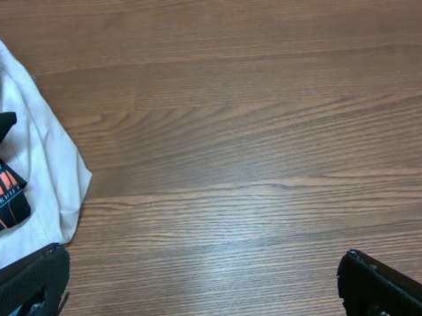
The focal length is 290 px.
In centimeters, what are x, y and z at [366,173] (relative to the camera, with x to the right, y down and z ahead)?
(20.8, 2.2, 38.4)

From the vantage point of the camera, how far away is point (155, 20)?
480mm

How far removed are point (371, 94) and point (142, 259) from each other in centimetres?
40.6

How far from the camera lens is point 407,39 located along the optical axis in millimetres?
496

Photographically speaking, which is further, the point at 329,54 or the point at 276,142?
the point at 329,54

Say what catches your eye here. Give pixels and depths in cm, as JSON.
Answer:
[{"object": "cream garment", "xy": [39, 142], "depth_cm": 32.1}]

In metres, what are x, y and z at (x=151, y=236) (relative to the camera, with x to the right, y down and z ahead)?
(-0.070, 0.092, 0.333)

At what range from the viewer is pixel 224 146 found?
0.388 m

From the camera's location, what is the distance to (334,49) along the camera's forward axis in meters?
0.476

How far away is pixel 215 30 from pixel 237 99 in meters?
0.144

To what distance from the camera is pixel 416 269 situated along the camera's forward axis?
337 millimetres

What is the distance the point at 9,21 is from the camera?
46.1 centimetres

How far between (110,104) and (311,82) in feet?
0.993

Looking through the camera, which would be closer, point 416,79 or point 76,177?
point 76,177

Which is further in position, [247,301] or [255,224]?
[255,224]

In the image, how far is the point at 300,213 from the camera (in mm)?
356

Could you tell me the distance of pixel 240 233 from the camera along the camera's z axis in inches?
13.45

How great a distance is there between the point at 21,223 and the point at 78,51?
0.285m
